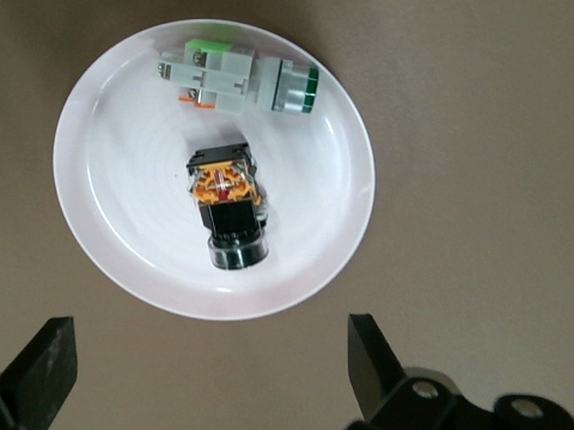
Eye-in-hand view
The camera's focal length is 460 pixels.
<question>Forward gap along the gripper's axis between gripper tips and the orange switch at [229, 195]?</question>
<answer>Looks like 9.3 centimetres.</answer>
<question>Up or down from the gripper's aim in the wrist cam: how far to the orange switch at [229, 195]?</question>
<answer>A correction of 2.7 centimetres up.</answer>
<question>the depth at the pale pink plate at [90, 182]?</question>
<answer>Its depth is about 28.5 centimetres.</answer>
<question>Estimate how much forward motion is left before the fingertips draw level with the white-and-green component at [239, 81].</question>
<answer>Approx. 6.9 centimetres.</answer>
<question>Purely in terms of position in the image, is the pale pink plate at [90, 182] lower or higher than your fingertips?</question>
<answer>In the image, the pale pink plate at [90, 182] appears higher than the fingertips.</answer>
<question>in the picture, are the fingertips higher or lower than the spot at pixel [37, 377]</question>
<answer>In the picture, the fingertips appear higher than the spot at pixel [37, 377].</answer>
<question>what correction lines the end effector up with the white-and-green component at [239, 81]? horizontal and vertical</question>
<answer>The move is 1.0 centimetres right and 8.7 centimetres up.</answer>
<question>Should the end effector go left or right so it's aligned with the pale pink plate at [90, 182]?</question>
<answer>Easy: left.</answer>
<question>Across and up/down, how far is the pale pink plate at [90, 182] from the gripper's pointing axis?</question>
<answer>The alignment correction needed for the pale pink plate at [90, 182] in gripper coordinates is 8.1 centimetres left and 2.9 centimetres up.</answer>
